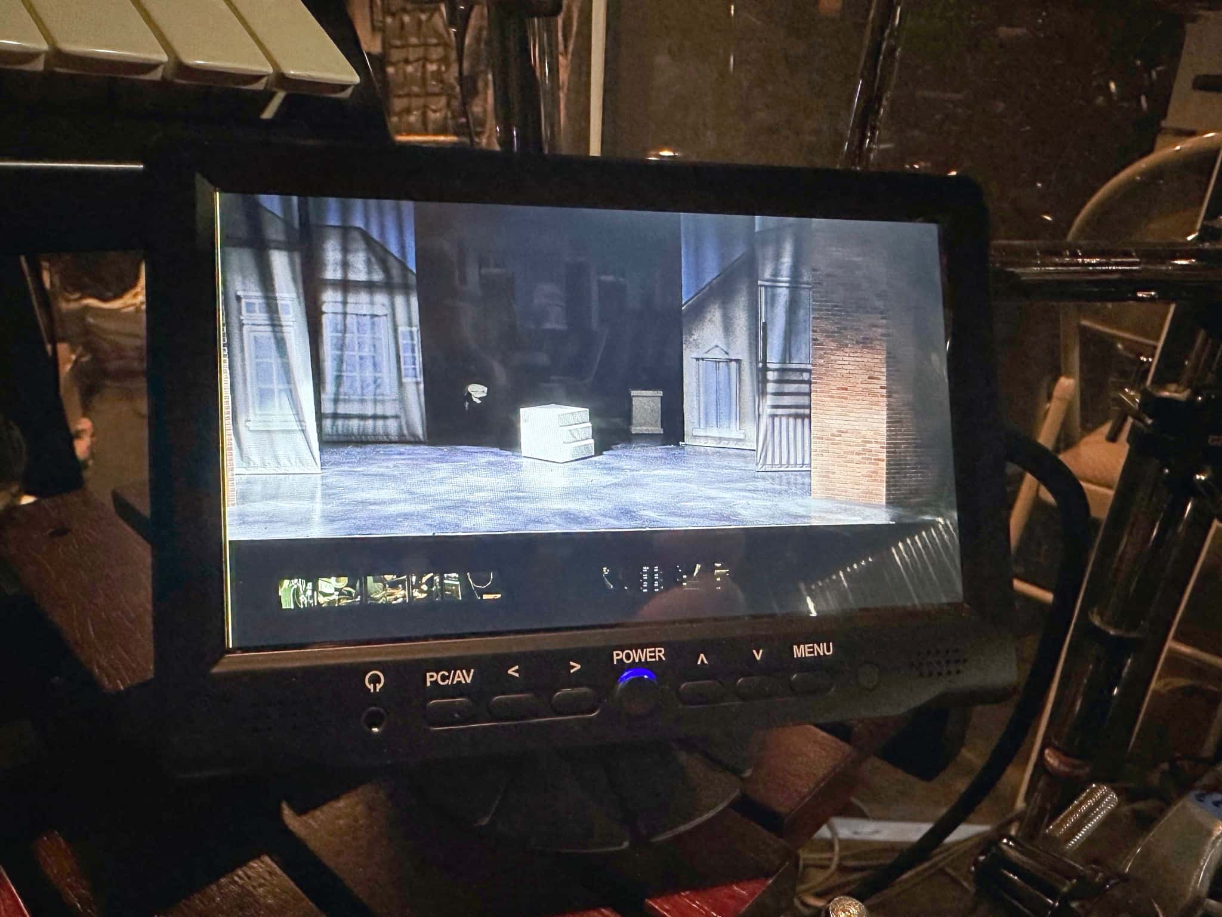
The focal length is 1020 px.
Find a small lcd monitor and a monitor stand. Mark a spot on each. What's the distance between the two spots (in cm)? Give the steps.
Small lcd monitor: at (564, 452), depth ≈ 21.7 cm
Monitor stand: at (593, 791), depth ≈ 23.1 cm
Gap in the image plane ≈ 7.7 cm
Depth gap = 23.1 - 21.7 = 1.4 cm
Straight-line distance = √(gap in the image plane² + depth gap²) = √(7.7² + 1.4²) = 7.8 cm
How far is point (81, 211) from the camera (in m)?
0.211
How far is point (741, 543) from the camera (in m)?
0.221
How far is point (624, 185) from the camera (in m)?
0.213
